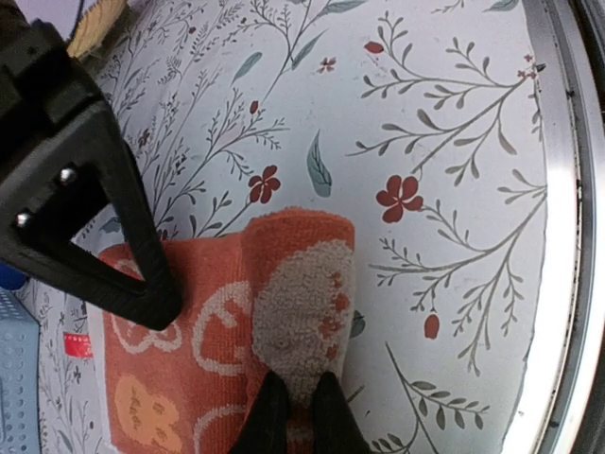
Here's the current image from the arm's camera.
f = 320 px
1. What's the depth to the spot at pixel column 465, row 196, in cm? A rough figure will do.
about 11cm
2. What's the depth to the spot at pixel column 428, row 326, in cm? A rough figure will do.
about 10cm
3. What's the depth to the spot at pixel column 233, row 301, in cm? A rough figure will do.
about 12cm
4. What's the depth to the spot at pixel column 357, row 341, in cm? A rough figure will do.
about 11cm
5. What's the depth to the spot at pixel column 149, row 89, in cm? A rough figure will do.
about 23cm
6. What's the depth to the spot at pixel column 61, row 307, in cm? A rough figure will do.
about 22cm
